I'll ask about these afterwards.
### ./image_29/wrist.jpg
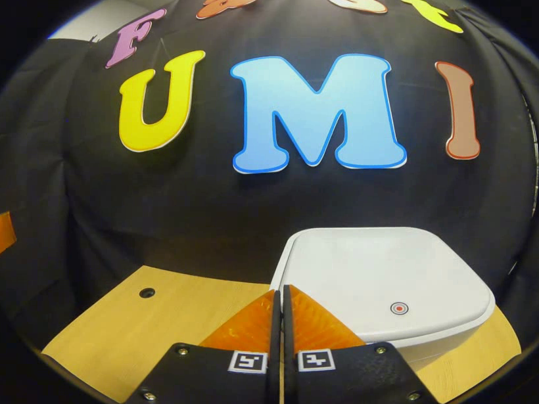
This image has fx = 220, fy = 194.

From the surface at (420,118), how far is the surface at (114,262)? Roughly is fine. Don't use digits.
one thousand one hundred four millimetres

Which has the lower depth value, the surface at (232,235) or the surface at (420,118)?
the surface at (420,118)

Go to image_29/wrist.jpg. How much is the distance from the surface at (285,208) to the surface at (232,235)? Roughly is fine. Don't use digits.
one hundred sixty-six millimetres

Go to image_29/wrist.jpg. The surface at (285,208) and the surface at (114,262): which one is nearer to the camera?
the surface at (285,208)

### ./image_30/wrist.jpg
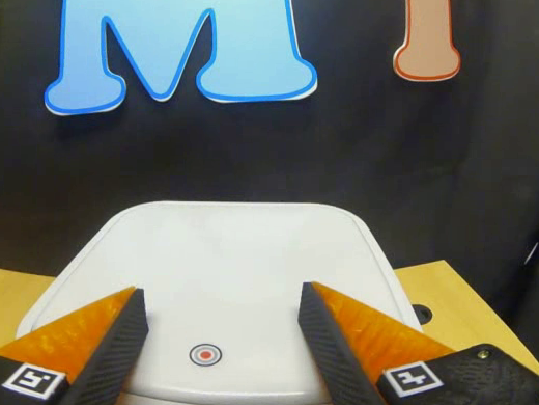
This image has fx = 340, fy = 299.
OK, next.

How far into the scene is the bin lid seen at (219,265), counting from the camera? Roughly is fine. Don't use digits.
two hundred twenty-six millimetres

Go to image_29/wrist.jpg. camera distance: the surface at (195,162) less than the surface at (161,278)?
yes

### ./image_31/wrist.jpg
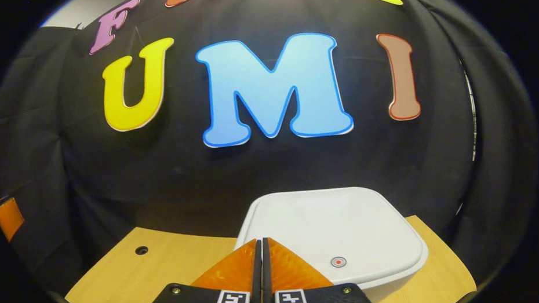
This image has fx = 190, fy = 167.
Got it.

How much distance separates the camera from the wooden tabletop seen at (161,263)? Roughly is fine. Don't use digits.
four hundred thirteen millimetres

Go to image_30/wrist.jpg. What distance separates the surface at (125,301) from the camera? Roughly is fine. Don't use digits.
one hundred thirty-seven millimetres

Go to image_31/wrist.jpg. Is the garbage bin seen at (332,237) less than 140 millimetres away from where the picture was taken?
no

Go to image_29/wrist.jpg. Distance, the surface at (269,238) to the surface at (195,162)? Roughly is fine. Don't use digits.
two hundred seventy-nine millimetres

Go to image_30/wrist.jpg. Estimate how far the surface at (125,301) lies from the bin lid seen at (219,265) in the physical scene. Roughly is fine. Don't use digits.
ninety-five millimetres

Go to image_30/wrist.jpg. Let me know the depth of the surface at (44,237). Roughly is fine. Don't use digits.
four hundred ninety-five millimetres

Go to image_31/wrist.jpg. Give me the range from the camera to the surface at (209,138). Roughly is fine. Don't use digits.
four hundred fifty-five millimetres

